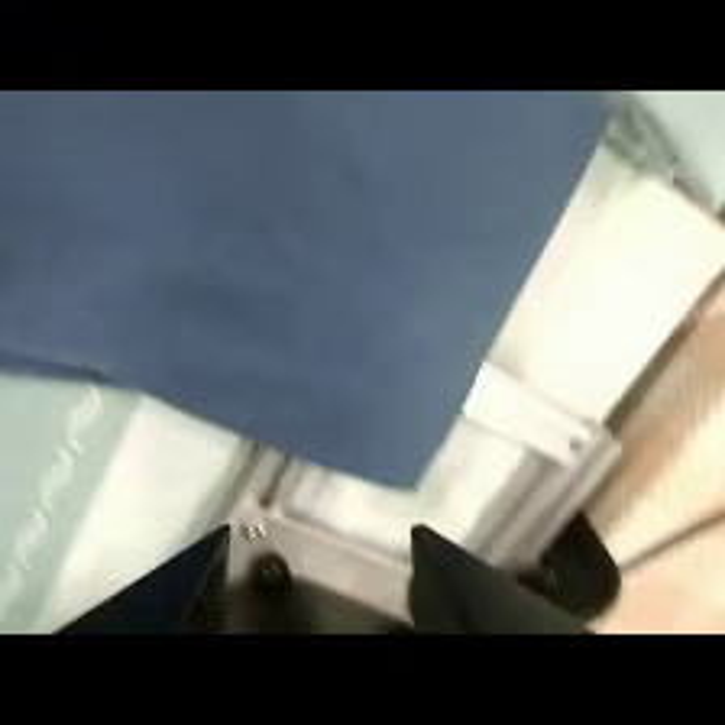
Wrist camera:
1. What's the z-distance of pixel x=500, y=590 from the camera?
Maybe 0.150 m.
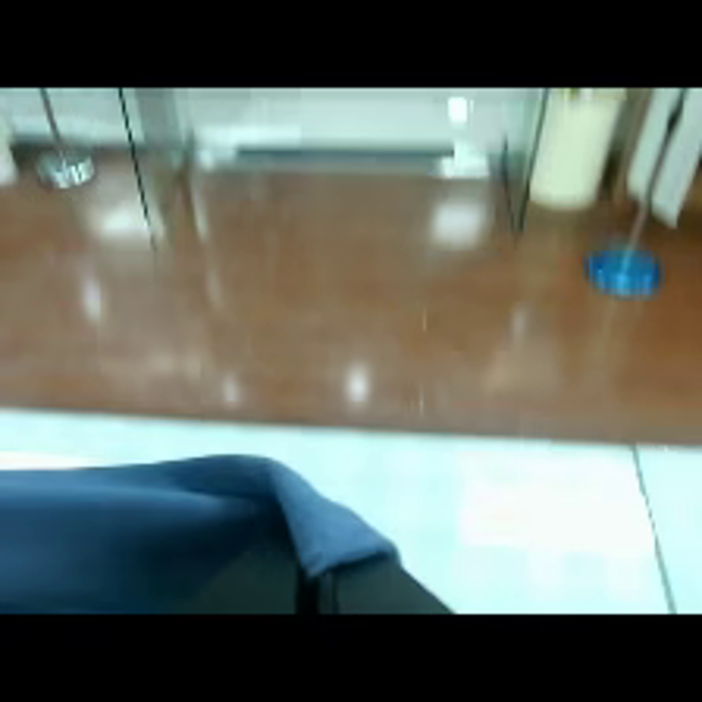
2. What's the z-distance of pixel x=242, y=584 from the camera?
Maybe 0.143 m.
